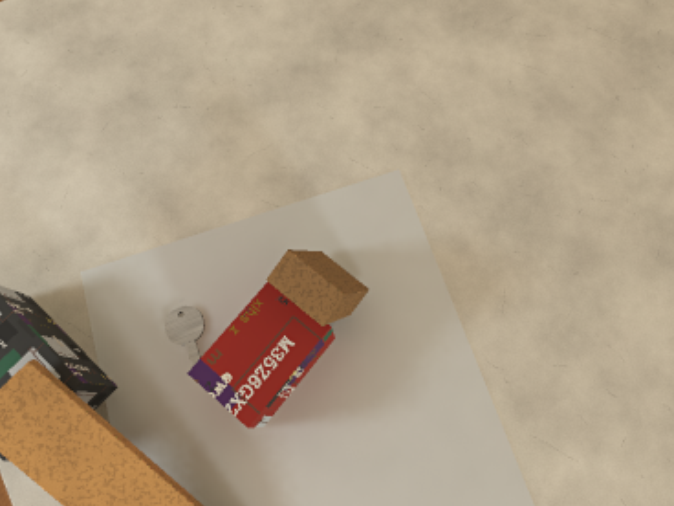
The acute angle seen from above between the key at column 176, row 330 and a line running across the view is 69 degrees.
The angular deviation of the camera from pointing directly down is 16 degrees.
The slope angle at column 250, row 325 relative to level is 0 degrees.
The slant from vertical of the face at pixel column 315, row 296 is 71 degrees.
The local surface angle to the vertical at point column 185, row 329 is 89 degrees.
